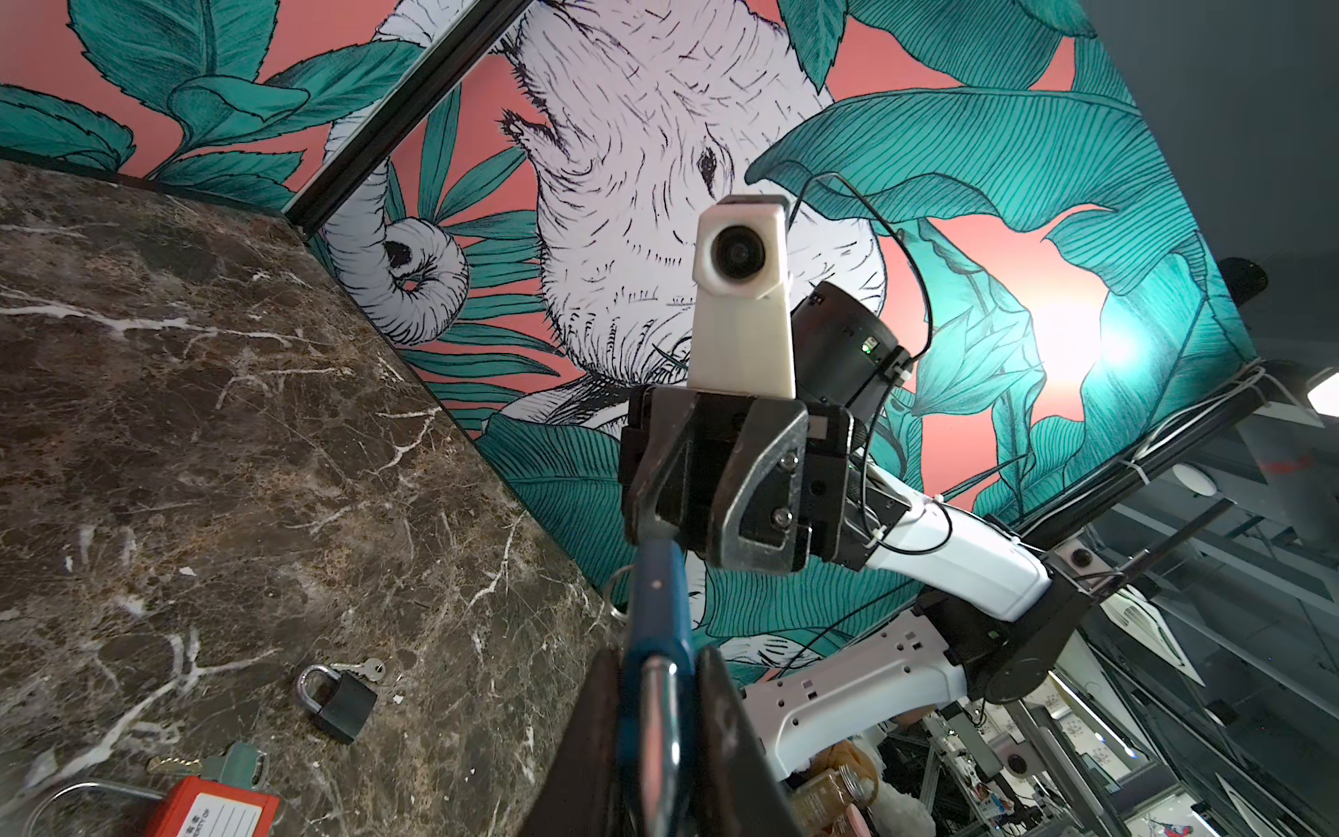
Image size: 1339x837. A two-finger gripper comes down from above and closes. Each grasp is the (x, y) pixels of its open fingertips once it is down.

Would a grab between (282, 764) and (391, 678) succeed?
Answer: Yes

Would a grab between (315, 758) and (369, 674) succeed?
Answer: Yes

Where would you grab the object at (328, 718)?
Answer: [[301, 740], [353, 667]]

